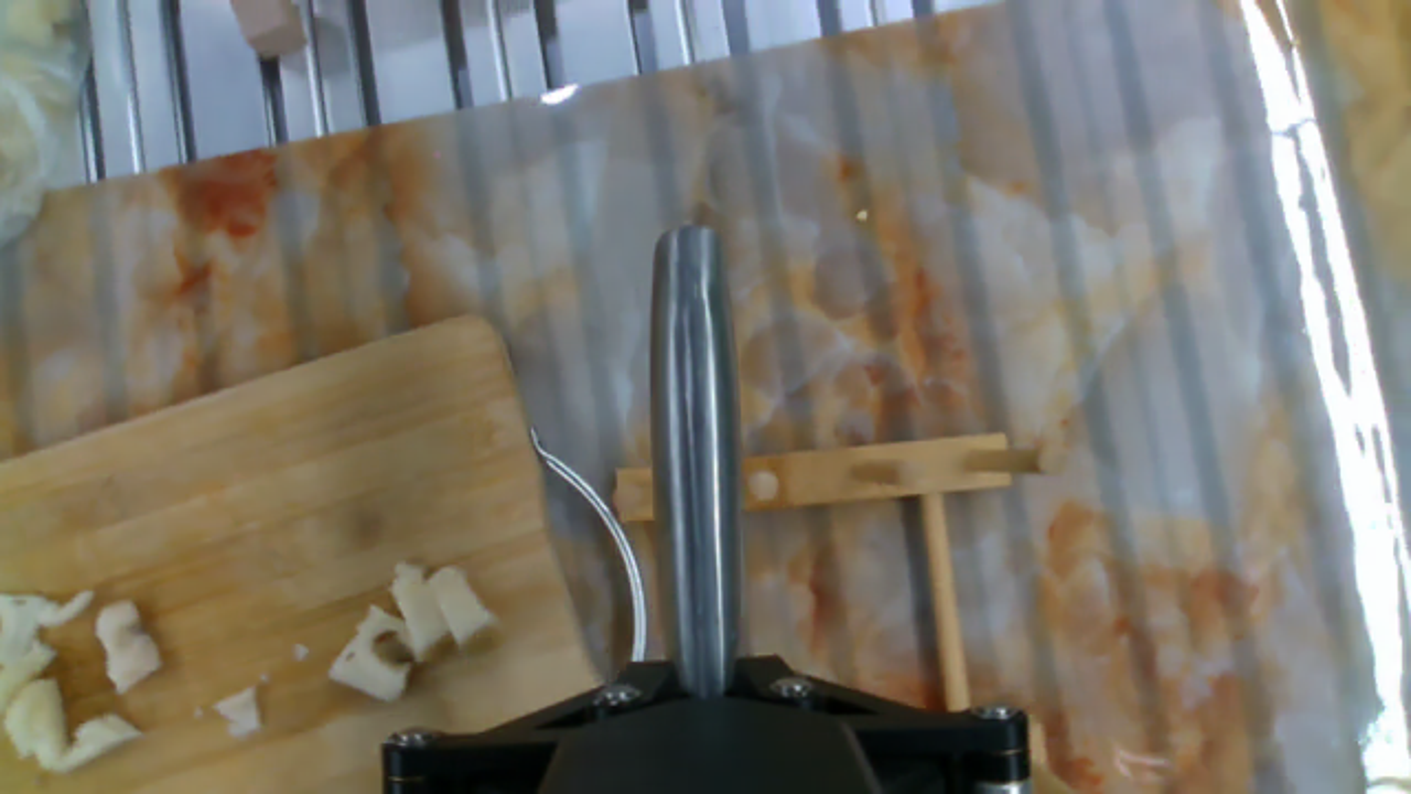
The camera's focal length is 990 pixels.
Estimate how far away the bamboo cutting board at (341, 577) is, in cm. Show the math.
True span ≈ 19.9 cm
Opposite edges: (57, 663), (542, 517)
Apparent span = sqrt((542 - 57)^2 + (663 - 517)^2) = 506 px
Depth = focal length * true span / apparent span = 990 * 19.9 / 506 = 38.9 cm
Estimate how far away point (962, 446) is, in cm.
40.2
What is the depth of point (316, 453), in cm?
39.8
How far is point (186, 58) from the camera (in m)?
0.433
